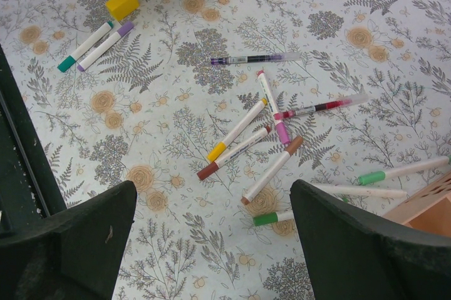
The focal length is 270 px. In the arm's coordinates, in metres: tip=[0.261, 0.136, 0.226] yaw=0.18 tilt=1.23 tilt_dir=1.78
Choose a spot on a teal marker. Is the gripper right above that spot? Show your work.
Teal marker: pixel (376, 176)
Where the gripper would land: (227, 224)
Error right in the image ≈ 0.197 m
Error up in the image ≈ 0.058 m
Image right, in the arm's axes = (cos(yaw), sin(yaw)) = (cos(0.18), sin(0.18)) = (0.984, 0.179)
Image up, in the arm's axes = (-sin(yaw), cos(yaw)) = (-0.179, 0.984)
Move = error right * image right + error up * image up = 0.197 * (0.984, 0.179) + 0.058 * (-0.179, 0.984) = (0.183, 0.092) m
Target = tip + move = (0.261, 0.136) + (0.183, 0.092) = (0.444, 0.228) m
Distance to move = sqrt(0.183^2 + 0.092^2) = 0.205 m
Lined up (within 0.02 m)? 0.205 >= 0.02, so no
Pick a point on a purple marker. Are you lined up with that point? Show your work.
Purple marker: pixel (128, 26)
Where the gripper would land: (227, 224)
Error right in the image ≈ -0.167 m
Error up in the image ≈ 0.337 m
Image right, in the arm's axes = (cos(yaw), sin(yaw)) = (cos(0.18), sin(0.18)) = (0.984, 0.179)
Image up, in the arm's axes = (-sin(yaw), cos(yaw)) = (-0.179, 0.984)
Move = error right * image right + error up * image up = -0.167 * (0.984, 0.179) + 0.337 * (-0.179, 0.984) = (-0.225, 0.302) m
Target = tip + move = (0.261, 0.136) + (-0.225, 0.302) = (0.036, 0.438) m
Distance to move = sqrt((-0.225)^2 + 0.302^2) = 0.377 m
Lined up (within 0.02 m)? 0.377 >= 0.02, so no
